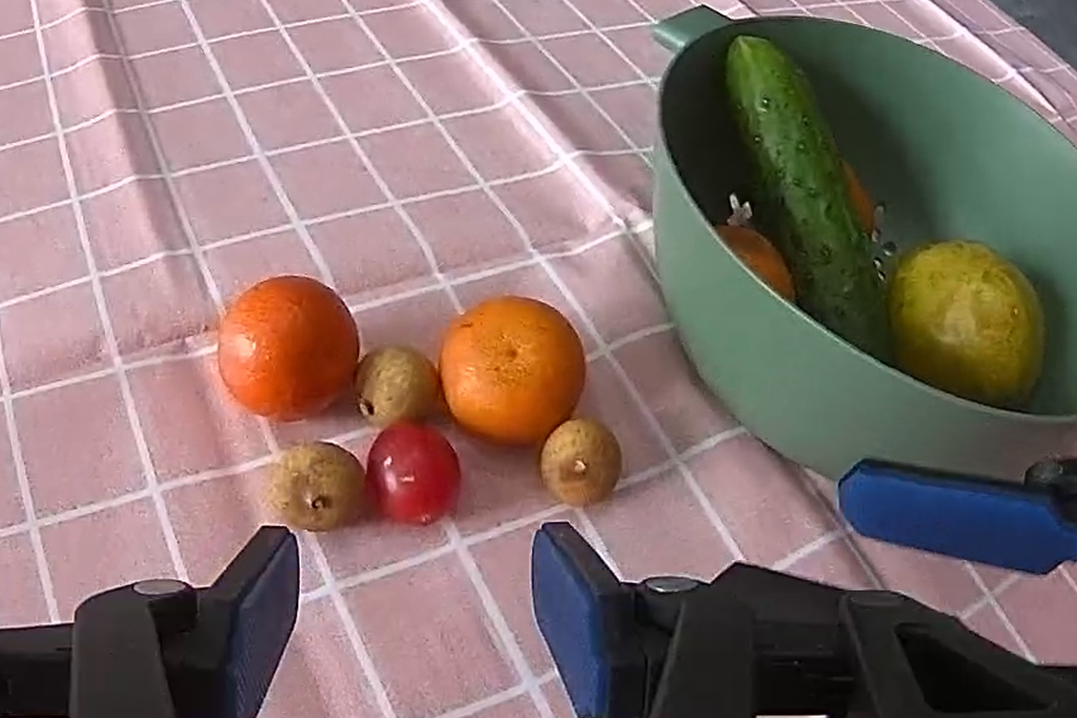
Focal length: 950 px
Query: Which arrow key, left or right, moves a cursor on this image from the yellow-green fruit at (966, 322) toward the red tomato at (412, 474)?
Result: Left
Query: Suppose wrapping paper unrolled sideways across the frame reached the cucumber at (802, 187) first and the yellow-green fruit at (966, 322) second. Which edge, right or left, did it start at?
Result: Left
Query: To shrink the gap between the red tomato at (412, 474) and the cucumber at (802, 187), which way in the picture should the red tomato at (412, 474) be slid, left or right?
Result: Right
